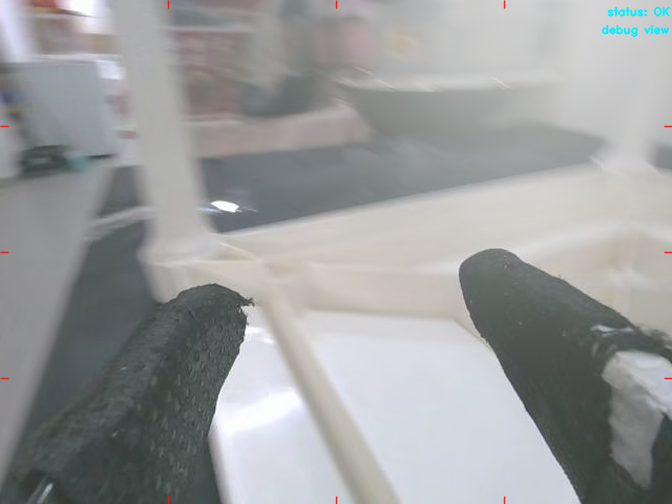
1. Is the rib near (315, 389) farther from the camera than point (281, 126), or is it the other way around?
Point (281, 126).
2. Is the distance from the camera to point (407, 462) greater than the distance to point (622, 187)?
No.
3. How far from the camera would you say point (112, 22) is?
23.4 cm.
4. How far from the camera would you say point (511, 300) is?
8.3 cm.
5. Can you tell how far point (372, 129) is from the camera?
90.1 cm.
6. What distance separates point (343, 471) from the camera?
18.2 cm.
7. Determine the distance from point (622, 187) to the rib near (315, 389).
39.8 cm.
